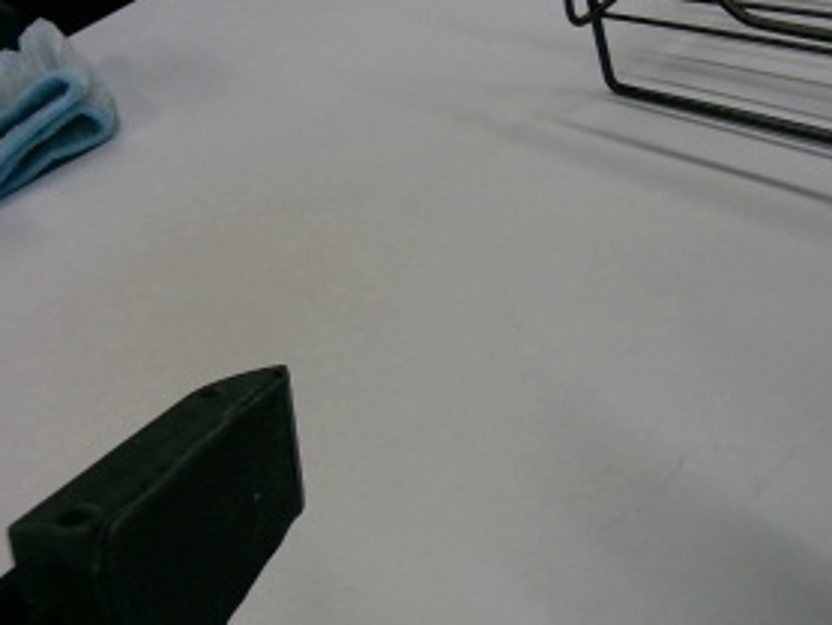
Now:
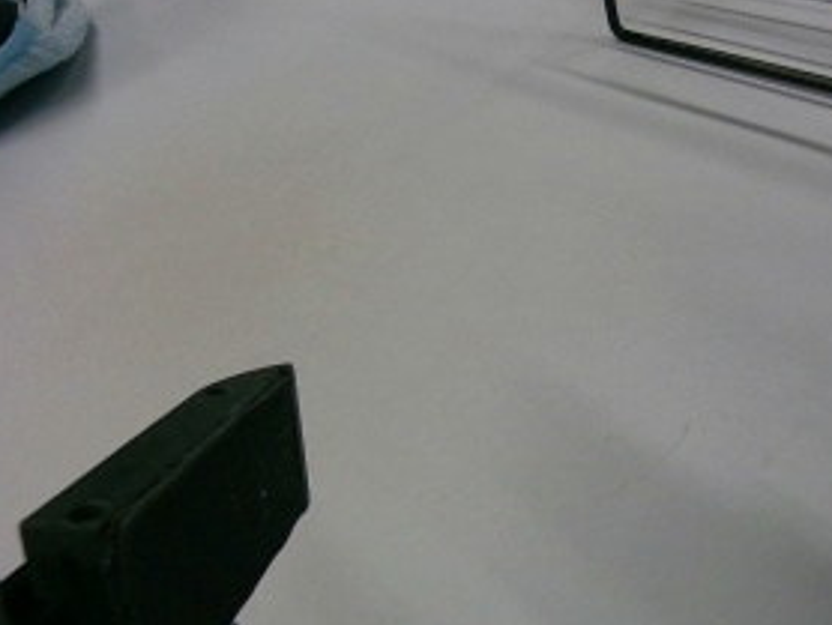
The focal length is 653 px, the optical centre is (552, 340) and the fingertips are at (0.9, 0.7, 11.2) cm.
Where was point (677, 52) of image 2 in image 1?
[668, 103]
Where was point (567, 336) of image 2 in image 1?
[568, 373]
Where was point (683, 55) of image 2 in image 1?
[674, 106]
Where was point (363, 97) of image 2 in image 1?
[373, 149]
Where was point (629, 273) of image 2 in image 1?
[628, 313]
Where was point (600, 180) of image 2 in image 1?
[598, 226]
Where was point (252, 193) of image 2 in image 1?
[268, 241]
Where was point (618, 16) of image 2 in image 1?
[612, 70]
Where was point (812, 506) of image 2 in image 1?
[803, 532]
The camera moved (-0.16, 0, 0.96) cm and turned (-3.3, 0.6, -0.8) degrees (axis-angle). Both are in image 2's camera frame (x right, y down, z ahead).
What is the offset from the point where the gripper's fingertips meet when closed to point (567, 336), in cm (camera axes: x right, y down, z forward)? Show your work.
Match in image 1: (568, 373)
Lens distortion: small
With the camera's turn undone = (568, 373) rotated by (3.3, -0.6, 0.8) degrees = (561, 336)
Shift in x = 561 − 567 = -6 px, too small to triangulate
Depth by eye ≈ 17.2 cm
Right of the camera = (x − centre x) × depth ÷ focal length = (567 − 552) × 17.2 ÷ 653 = 0.4 cm
Down from the camera = (y − centre y) × depth ÷ focal length = (336 − 340) × 17.2 ÷ 653 = -0.1 cm
Offset = (right, down, depth) − fingertips = (0.4, -0.1, 17.2) − (0.9, 0.7, 11.2) = (-0.5, -0.8, 6.0) cm
Between the fingers? no
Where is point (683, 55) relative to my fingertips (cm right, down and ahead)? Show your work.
Match in image 1: (674, 106)
Lens distortion: small, but there's too little parallax to triangulate reliably
Depth by eye ≈ 23.7 cm
Right of the camera = (x − centre x) × depth ÷ focal length = (683 − 552) × 23.7 ÷ 653 = 4.8 cm
Down from the camera = (y − centre y) × depth ÷ focal length = (55 − 340) × 23.7 ÷ 653 = -10.3 cm
Offset = (right, down, depth) − fingertips = (4.8, -10.3, 23.7) − (0.9, 0.7, 11.2) = (3.9, -11.0, 12.5) cm
Between the fingers? no
